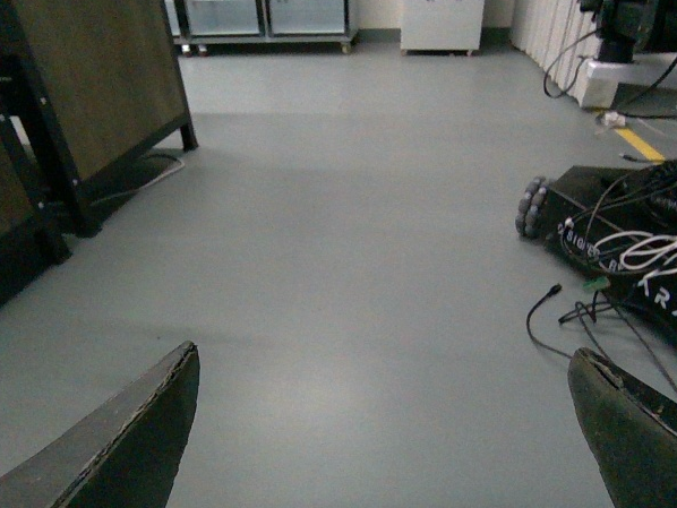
Need the closer of the spot at (606, 450) and the spot at (574, 306) to the camera. Format: JSON
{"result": "spot at (606, 450)"}

Give me the range from the camera to the spot at (538, 354). (in millimeters) Format: JSON
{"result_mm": 775}

Give the range difference of the spot at (524, 349) relative to the spot at (140, 435). (in millimeters) Format: JSON
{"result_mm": 714}

Farther one, the spot at (637, 474) or the spot at (565, 313)? Format: JSON
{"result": "spot at (565, 313)"}

